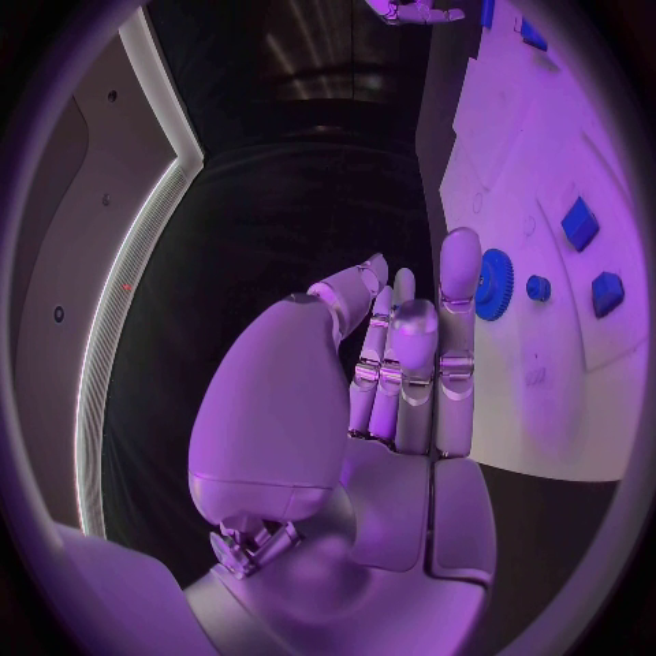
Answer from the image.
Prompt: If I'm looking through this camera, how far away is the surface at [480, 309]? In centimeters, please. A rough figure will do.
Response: 16cm.

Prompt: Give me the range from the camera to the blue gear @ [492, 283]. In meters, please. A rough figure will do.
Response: 0.14m.

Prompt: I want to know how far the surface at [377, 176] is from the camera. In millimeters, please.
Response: 825mm.

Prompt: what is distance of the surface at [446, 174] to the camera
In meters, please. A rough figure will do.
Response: 0.26m.

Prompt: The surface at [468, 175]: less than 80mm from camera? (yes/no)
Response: No.

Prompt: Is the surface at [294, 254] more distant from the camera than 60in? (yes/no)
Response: No.

